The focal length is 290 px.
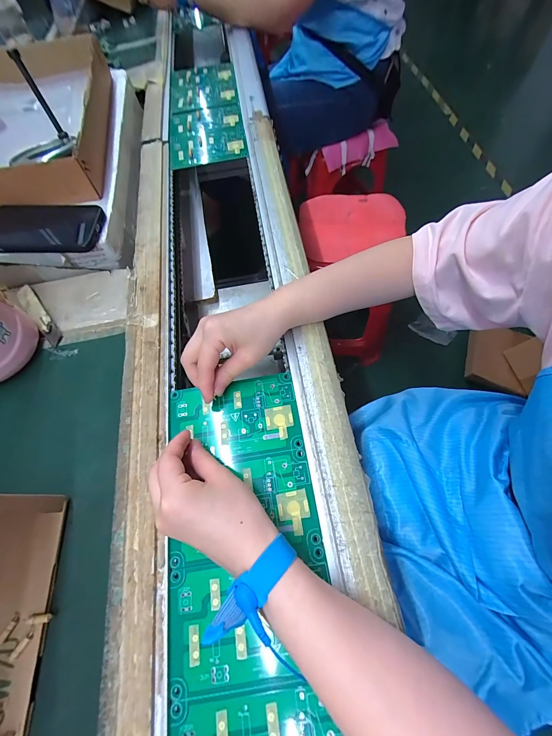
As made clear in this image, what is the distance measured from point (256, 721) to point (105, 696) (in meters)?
0.113

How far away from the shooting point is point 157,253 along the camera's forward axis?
0.403m

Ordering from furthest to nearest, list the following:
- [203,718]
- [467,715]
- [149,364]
[149,364] > [203,718] > [467,715]

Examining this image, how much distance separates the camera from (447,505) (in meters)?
0.378

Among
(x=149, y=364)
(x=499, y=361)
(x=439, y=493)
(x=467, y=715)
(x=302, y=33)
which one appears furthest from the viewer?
(x=499, y=361)

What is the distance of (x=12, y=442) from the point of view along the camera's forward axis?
302 mm

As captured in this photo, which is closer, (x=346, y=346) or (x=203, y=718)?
(x=203, y=718)

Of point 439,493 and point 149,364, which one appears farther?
point 439,493

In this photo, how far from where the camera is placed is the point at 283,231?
15.91 inches

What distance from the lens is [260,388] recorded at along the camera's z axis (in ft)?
1.060

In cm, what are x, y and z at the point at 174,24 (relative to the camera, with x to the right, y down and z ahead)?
(-25.1, -85.0, 72.2)

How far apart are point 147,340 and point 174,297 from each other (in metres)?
0.076

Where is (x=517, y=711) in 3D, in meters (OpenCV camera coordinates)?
(0.254, 0.363, 0.308)

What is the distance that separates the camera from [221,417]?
312 millimetres

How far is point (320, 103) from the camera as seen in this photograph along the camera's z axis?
0.813 metres

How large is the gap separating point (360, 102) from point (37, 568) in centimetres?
122.9

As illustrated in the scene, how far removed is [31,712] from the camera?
0.217m

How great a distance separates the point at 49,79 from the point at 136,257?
0.424 metres

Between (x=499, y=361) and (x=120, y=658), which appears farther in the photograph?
(x=499, y=361)

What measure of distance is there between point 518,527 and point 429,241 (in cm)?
32.5

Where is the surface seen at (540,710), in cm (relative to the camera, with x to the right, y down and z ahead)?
(28.4, 36.8, 31.4)

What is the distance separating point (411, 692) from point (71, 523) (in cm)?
29.0

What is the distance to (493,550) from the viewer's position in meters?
0.318
